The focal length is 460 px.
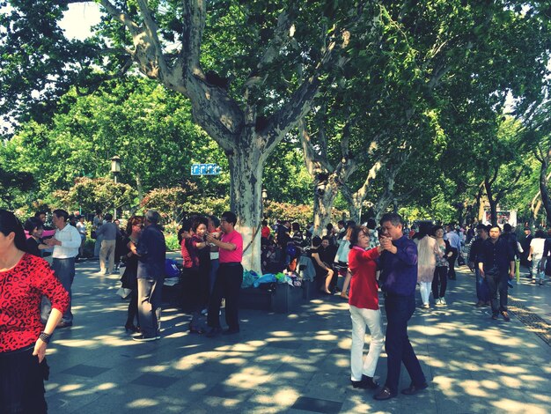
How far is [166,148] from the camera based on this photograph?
3497 cm

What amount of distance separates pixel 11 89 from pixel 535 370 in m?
12.8

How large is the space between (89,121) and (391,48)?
29362mm

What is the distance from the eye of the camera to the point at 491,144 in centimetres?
1827

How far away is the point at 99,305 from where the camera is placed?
948cm

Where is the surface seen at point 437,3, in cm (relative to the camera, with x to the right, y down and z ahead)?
(485, -609, 1386)

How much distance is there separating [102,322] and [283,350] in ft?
11.1

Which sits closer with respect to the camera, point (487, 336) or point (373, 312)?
point (373, 312)

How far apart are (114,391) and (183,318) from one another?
372 cm

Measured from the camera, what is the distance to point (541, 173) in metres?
22.4

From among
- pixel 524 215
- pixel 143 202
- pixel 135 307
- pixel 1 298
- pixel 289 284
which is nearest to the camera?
pixel 1 298

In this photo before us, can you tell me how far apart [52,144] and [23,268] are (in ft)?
133

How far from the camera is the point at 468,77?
17.8m

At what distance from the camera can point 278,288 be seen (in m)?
9.31

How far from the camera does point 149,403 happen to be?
15.0 feet

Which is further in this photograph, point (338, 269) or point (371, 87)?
point (338, 269)

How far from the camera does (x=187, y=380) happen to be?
521 centimetres

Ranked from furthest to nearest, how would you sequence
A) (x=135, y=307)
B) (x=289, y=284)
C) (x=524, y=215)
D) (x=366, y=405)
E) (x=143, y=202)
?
(x=524, y=215) → (x=143, y=202) → (x=289, y=284) → (x=135, y=307) → (x=366, y=405)

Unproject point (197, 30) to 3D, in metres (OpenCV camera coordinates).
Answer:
(-1.57, -3.57, 9.38)

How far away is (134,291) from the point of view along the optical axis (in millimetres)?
7367

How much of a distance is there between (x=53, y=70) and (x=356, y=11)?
767cm

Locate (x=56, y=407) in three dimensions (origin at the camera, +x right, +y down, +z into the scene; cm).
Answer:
(-209, 191, 443)
